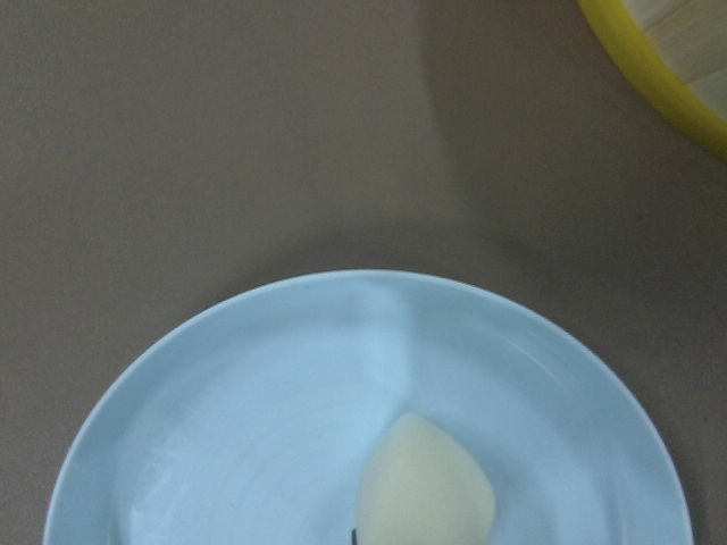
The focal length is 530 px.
Please report the distance between the lens and the plate @ [226, 397]. (Unit: cm) Roughly is fine.

Along the camera's viewing axis, the plate @ [226, 397] is 16 centimetres out.

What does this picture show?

It shows a pale, rounded item on a light blue plate, with part of a yellow-rimmed object in the top right corner.

depth from camera for the surface at [265, 103]
(Unit: cm) Roughly is fine.

From the lens, the surface at [265, 103] is about 16 centimetres away.

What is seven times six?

Seven times six is forty-two.

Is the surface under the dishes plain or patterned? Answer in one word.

Plain

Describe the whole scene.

A light blue round plate sits on a plain grey-brown surface, with a smooth off-white item resting on it. In the upper right corner, part of a round object with a yellow rim and a pale interior can be seen. The lighting is dim and there are soft shadows on the surface.

